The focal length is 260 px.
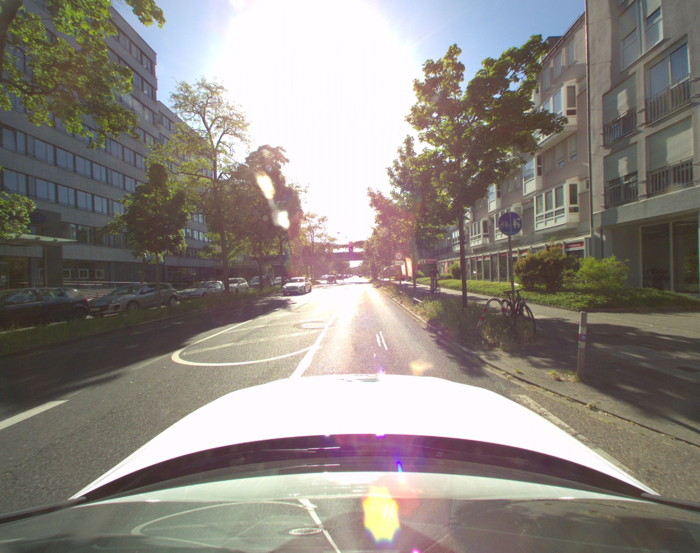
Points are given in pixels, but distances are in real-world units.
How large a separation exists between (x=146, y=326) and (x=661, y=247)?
29.5 m

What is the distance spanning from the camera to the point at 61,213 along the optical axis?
26777 mm

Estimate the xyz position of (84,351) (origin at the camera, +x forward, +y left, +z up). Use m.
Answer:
(6.41, 6.61, -1.84)

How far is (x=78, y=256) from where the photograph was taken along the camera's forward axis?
2831cm

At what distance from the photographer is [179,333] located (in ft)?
25.7

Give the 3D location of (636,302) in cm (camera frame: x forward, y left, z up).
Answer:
(843, -908, -88)

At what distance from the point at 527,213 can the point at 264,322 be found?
2067cm

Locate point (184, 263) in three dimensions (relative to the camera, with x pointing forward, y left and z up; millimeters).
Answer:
(50157, 32581, 2190)

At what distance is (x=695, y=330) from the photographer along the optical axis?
5579mm

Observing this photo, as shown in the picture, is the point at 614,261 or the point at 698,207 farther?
the point at 614,261

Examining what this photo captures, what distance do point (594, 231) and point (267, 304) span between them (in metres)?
17.4

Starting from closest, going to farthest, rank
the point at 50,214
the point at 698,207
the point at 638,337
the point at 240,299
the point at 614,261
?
the point at 638,337 → the point at 698,207 → the point at 614,261 → the point at 240,299 → the point at 50,214

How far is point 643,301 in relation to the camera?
27.8 ft

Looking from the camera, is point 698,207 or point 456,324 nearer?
point 456,324

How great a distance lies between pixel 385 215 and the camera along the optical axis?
13515 mm

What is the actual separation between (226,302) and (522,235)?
22.0 metres

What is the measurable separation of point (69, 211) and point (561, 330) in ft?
137

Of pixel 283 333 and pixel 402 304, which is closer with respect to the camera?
pixel 283 333

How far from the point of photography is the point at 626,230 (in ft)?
40.7

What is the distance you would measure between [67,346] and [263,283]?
73.3 feet

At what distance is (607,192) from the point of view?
476 inches

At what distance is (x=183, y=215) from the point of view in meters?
12.8

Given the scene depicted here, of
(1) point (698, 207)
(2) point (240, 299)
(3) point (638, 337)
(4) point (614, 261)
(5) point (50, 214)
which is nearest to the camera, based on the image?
(3) point (638, 337)
